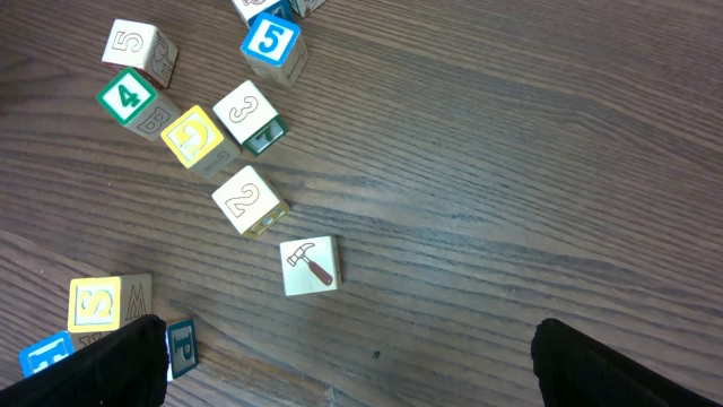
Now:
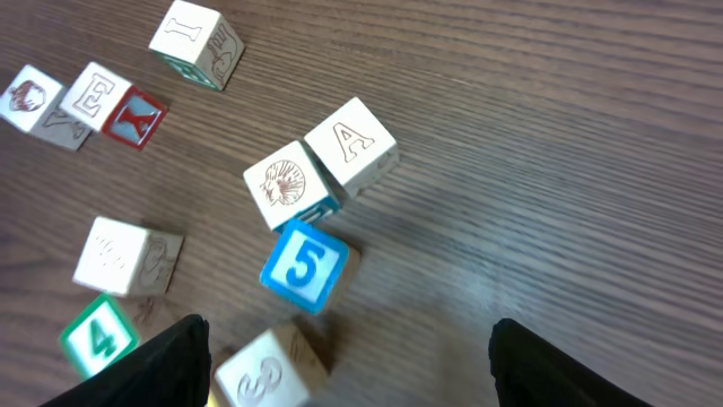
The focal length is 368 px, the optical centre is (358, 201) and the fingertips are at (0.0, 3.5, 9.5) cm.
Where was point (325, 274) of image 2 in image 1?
[285, 44]
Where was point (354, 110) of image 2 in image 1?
out of view
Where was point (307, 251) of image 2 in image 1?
[272, 31]
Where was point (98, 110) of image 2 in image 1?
out of view
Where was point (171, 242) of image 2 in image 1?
[170, 48]
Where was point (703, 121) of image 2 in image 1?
out of view
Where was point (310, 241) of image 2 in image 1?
[273, 25]
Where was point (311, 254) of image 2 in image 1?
[274, 33]
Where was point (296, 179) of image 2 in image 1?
out of view
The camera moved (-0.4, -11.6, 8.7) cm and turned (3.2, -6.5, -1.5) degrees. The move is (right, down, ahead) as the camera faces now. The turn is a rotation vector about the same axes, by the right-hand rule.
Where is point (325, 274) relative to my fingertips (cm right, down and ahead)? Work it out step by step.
Same point in image 1: (285, 44)
Lens distortion: small
Without the rotation = (285, 44) rotated by (-3.2, 6.5, 1.5) degrees = (332, 69)
Disparity in y = 69 - 274 = -205 px
Pixels from centre = 69 - 201 = -132 px
Depth = (focal length * move down - pixels from centre * move ahead) / disparity = (368 * (-11.6) - (-132) * 8.7) / (-205) = (-4268.8 - (-1148.4)) / (-205) = -3120.4 / (-205) = 15.2 cm
Right of the camera = (x - centre x) * depth / focal length = (325 - 358) * 15.2 / 368 = -1.4 cm
Down from the camera = (y - centre y) * depth / focal length = (274 - 201) * 15.2 / 368 = 3.0 cm
From the fingertips = (right, down, depth) - fingertips = (-1.4, 3.0, 15.2) - (0.0, 3.5, 9.5) = (-1.4, -0.5, 5.7) cm
Between the fingers? no
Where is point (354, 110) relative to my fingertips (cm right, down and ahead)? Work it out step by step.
Same point in image 1: out of view, so can't triangulate
Depth ~ 16.4 cm
Right of the camera = (x - centre x) * depth / focal length = (354 - 358) * 16.4 / 368 = -0.2 cm
Down from the camera = (y - centre y) * depth / focal length = (110 - 201) * 16.4 / 368 = -4.1 cm
From the fingertips = (right, down, depth) - fingertips = (-0.2, -4.1, 16.4) - (0.0, 3.5, 9.5) = (-0.2, -7.6, 6.9) cm
Between the fingers? no
